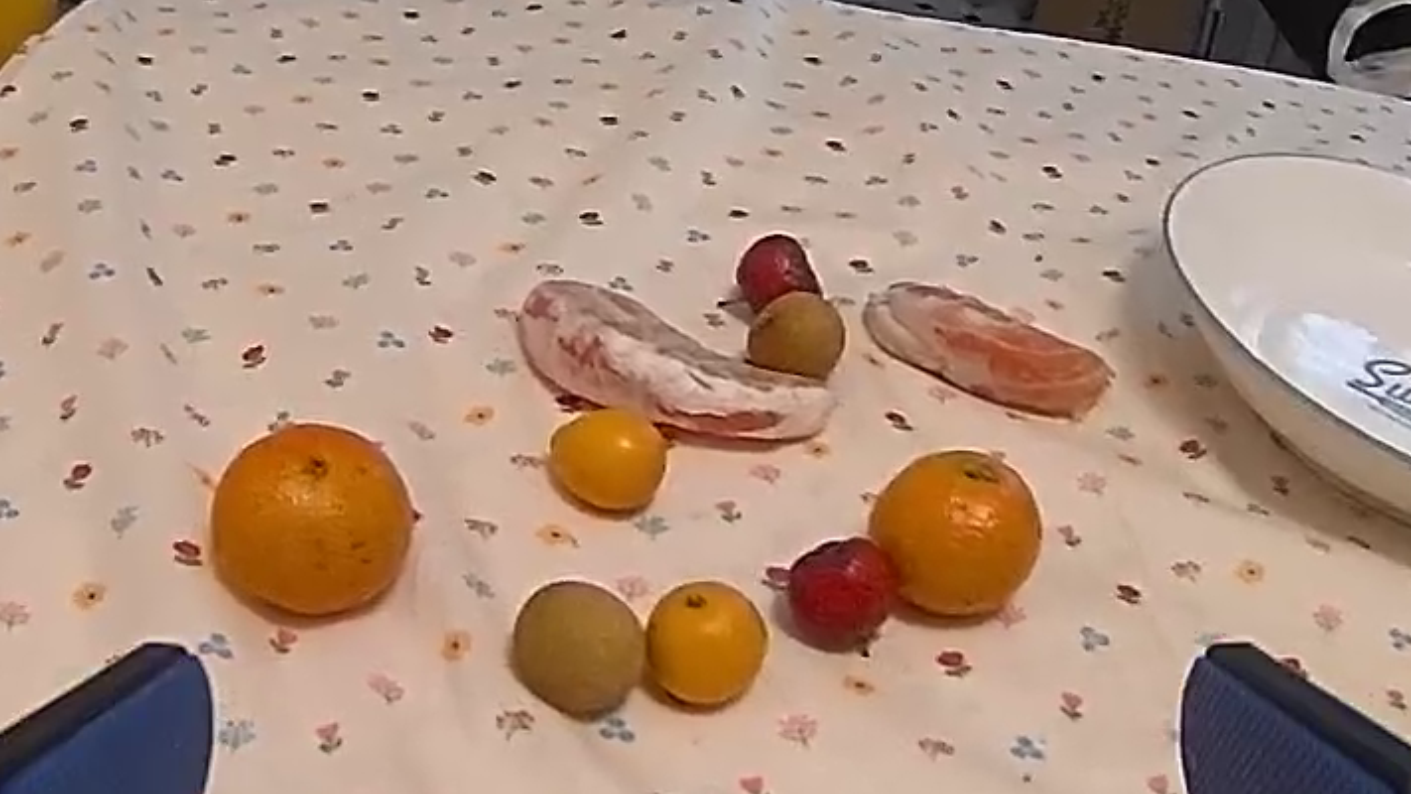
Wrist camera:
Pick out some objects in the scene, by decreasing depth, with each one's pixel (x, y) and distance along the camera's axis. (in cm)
- dark red round fruit: [774, 266]; 43.0 cm
- sausage: [975, 346]; 41.4 cm
- green-brown round fruit: [800, 334]; 40.2 cm
- sausage: [598, 346]; 37.9 cm
- orange fruit: [608, 461]; 34.9 cm
- orange fruit: [959, 530]; 32.6 cm
- dark red round fruit: [842, 594]; 31.8 cm
- orange fruit: [707, 642]; 29.9 cm
- orange fruit: [308, 521]; 29.5 cm
- green-brown round fruit: [580, 650]; 29.1 cm

